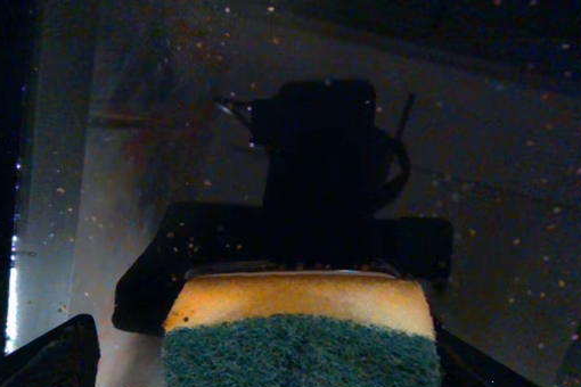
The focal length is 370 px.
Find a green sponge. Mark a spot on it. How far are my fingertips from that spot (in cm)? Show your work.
Where the fingertips would meet: pixel (246, 336), depth ~ 9.5 cm
Green sponge: pixel (283, 360), depth ~ 6.9 cm
Ahead = object depth - fingertip depth = 6.9 - 9.5 = -2.6 cm
Right of the fingertips ~ 0.7 cm
Down from the fingertips ~ -0.5 cm
Straight-line distance = sqrt(ahead**2 + right**2 + down**2) = sqrt((-2.6)**2 + 0.7**2 + (-0.5)**2) = 2.7 cm
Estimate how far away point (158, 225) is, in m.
0.098
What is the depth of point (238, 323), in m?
0.069
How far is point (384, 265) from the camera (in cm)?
9.3
